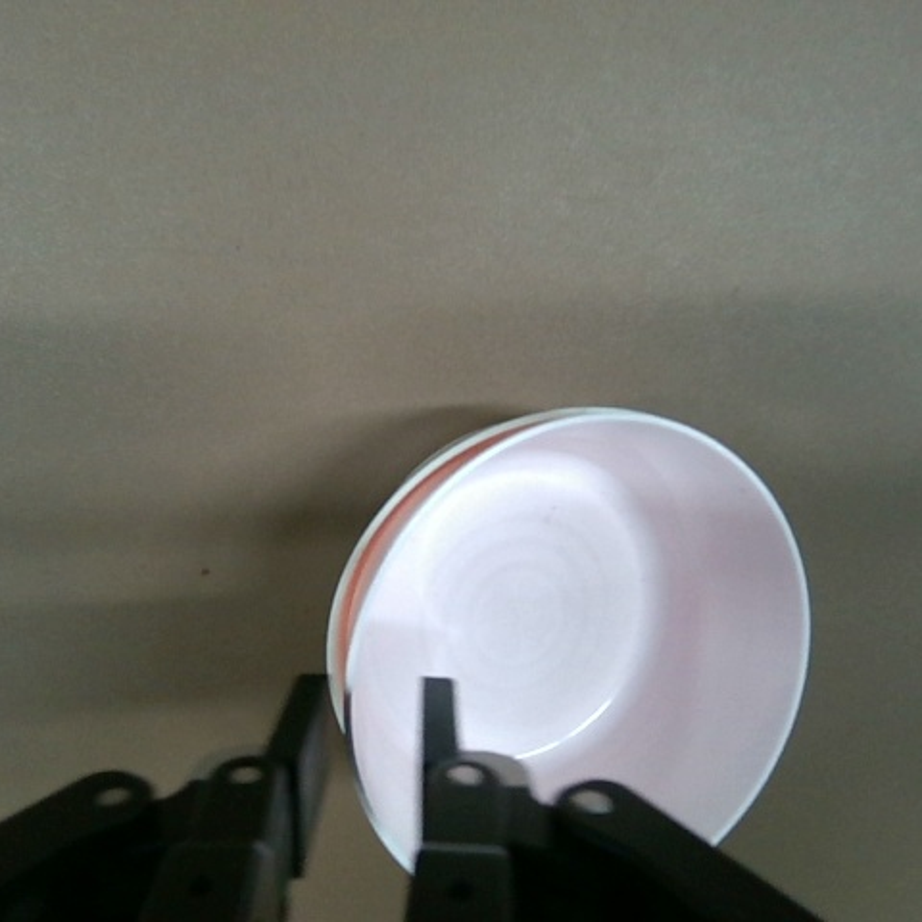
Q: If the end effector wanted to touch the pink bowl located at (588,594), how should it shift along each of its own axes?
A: right 2.3in, up 0.9in, forward 2.0in
